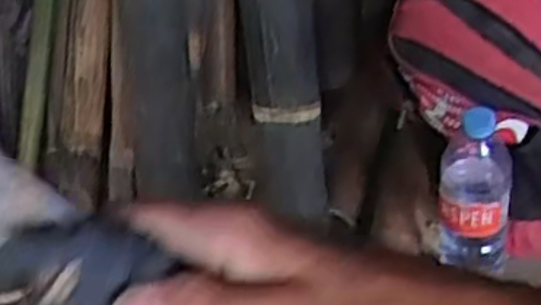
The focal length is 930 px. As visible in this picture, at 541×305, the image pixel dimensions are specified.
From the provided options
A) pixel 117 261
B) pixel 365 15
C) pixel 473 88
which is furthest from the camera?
pixel 365 15

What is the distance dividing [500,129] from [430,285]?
59.5cm

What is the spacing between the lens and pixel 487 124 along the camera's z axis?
85.9cm

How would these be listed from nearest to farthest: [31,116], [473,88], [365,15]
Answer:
[473,88] < [31,116] < [365,15]

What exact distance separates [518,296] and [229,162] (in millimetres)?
810

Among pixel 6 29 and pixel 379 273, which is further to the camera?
pixel 6 29

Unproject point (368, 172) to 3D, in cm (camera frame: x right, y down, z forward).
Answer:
(11.1, 2.3, 105.7)

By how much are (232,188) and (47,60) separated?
0.278 meters

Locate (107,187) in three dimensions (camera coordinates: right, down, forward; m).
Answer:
(-0.195, 0.042, 1.110)

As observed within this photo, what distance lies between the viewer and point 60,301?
0.349 m

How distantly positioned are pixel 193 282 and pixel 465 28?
0.729 m

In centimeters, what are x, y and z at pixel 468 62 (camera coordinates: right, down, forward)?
(21.0, -9.6, 98.8)

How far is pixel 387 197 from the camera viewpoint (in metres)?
1.058

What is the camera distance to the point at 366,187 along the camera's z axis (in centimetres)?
105.7

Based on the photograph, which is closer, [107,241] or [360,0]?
[107,241]

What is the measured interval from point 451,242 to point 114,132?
1.294ft

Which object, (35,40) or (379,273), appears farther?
(35,40)

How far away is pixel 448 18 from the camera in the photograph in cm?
101.3

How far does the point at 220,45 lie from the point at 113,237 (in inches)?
38.25

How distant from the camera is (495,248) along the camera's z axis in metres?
0.954

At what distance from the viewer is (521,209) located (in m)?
0.957

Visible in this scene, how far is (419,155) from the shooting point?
1050 mm

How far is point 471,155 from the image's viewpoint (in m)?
0.919
